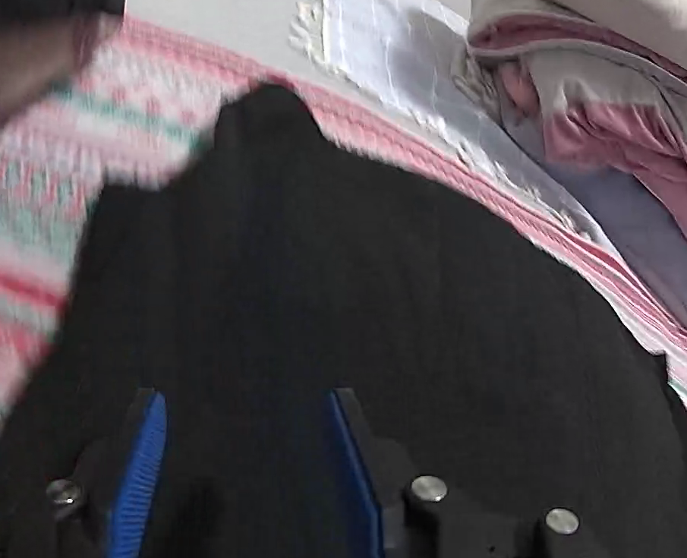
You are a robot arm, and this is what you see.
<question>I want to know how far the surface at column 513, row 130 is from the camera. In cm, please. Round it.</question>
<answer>57</answer>
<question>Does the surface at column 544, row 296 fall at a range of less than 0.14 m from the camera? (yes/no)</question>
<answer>no</answer>
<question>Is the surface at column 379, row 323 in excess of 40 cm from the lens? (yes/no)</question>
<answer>no</answer>
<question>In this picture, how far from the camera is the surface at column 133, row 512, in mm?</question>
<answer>73</answer>
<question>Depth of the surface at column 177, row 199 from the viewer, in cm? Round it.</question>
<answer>24</answer>
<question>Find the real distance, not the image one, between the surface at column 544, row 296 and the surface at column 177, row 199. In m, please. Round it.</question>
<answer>0.28</answer>
